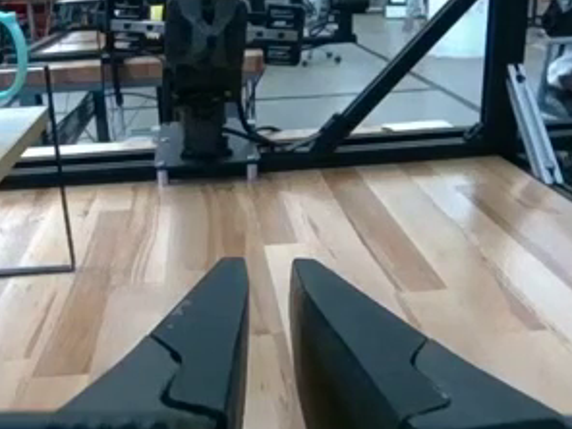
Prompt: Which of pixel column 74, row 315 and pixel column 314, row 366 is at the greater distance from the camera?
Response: pixel column 74, row 315

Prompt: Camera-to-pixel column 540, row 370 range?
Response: 42cm

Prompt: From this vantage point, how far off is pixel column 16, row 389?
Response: 40cm

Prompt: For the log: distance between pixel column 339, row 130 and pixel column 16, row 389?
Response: 52cm

